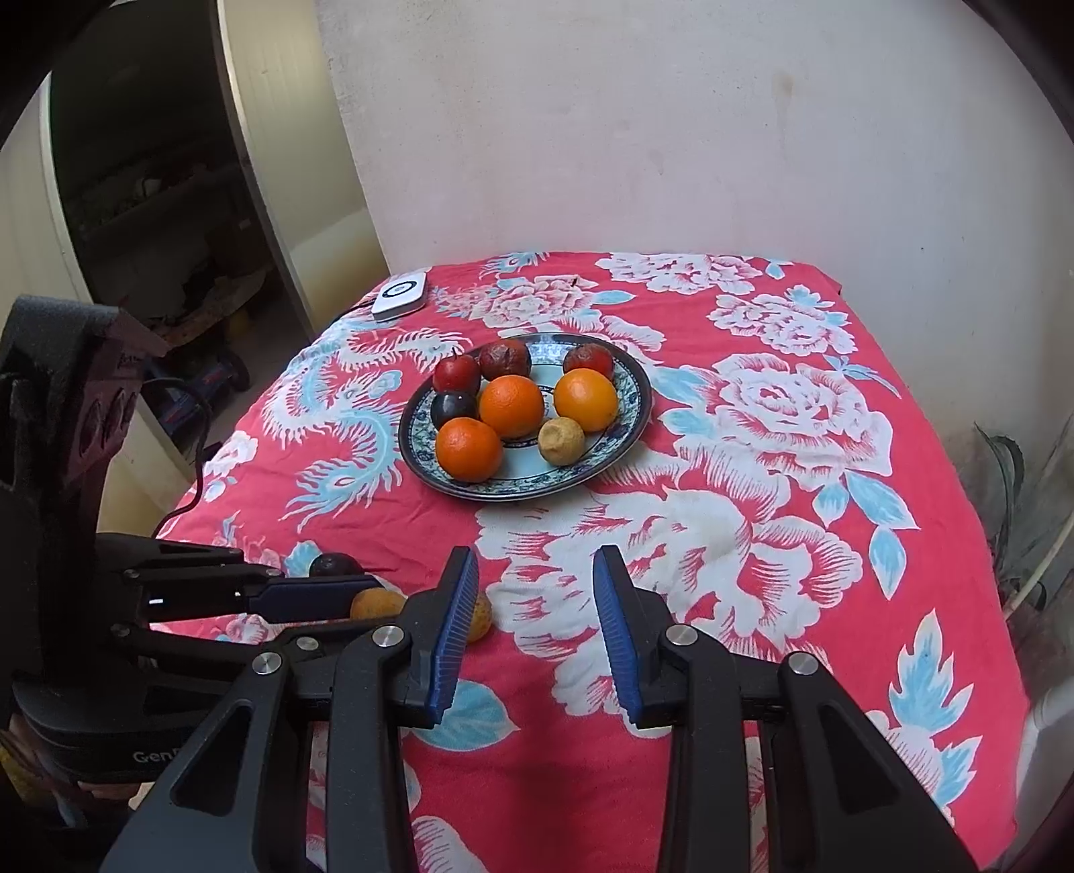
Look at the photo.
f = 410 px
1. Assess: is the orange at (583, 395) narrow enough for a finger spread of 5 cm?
yes
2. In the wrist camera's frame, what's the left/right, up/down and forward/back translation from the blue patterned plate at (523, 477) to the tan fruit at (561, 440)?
right by 1.8 cm / up by 1.8 cm / back by 1.3 cm
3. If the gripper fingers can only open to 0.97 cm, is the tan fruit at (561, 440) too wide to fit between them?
yes
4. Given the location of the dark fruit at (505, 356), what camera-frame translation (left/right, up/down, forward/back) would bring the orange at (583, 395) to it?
left by 4.3 cm / up by 3.0 cm / forward by 4.0 cm
